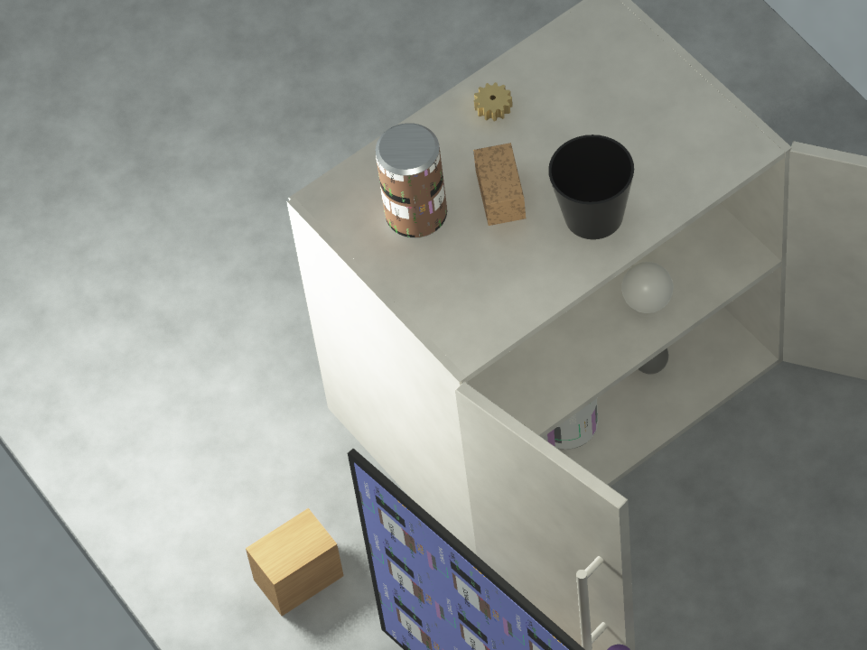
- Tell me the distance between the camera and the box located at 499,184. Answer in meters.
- 3.29 m
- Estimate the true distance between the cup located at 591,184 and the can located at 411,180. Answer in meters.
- 0.21 m
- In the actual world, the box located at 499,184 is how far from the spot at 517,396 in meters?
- 0.27 m
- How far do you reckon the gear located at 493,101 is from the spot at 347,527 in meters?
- 0.55 m
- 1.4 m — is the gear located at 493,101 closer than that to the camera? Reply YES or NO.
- NO
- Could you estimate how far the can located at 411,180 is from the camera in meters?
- 3.21 m
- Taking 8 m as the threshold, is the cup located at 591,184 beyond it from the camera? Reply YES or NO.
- NO
